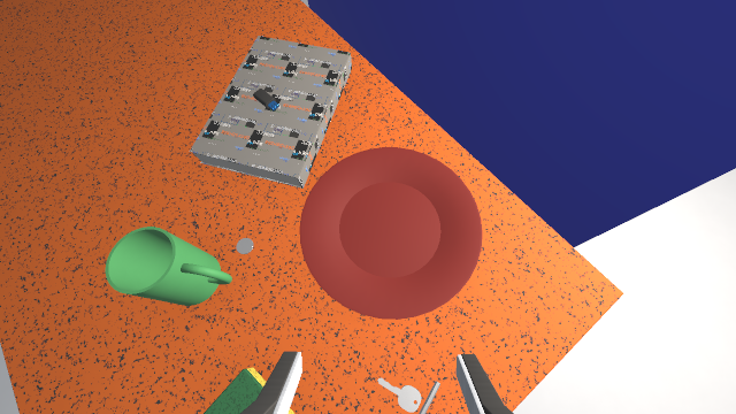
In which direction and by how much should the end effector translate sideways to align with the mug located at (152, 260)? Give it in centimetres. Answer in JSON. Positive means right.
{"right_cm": -26.9}
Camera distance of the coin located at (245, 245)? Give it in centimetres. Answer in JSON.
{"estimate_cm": 42.4}
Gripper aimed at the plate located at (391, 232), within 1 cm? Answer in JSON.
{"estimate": false}
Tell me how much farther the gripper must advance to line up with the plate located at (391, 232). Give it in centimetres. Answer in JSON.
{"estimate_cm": 27.8}
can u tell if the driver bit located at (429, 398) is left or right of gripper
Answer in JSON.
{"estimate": "right"}
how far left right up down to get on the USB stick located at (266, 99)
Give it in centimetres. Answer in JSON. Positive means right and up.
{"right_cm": -17.0, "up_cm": 17.5}
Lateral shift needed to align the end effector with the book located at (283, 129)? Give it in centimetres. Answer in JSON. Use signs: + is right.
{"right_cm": -14.0}
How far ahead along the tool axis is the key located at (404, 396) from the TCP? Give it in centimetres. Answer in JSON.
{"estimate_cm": 17.3}
